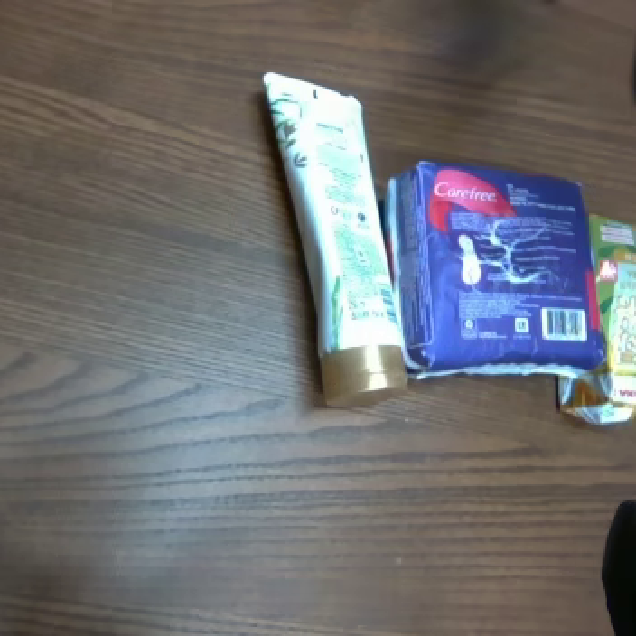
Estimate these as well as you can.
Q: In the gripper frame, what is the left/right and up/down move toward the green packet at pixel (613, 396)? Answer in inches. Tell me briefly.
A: Move 8.1in right and 5.1in down.
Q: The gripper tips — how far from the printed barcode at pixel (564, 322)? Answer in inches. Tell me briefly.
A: 12.1in from the fingertips.
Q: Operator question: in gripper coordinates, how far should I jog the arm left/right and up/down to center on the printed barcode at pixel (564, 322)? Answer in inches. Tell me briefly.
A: The gripper should go 6.5in right and 3.1in down.
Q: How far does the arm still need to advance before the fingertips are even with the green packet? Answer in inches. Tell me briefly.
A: Around 9.5in forward.
